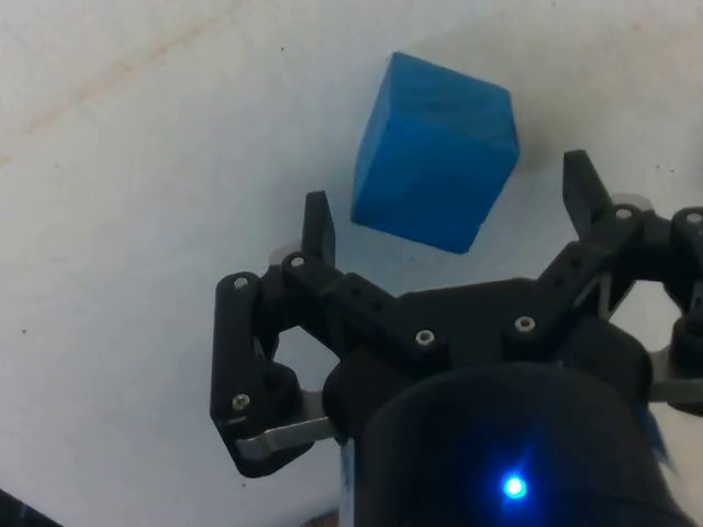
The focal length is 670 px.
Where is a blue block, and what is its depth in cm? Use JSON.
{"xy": [436, 152], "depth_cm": 23.2}
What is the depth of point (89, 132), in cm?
29.8
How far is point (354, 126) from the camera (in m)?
0.285
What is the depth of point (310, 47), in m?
0.264
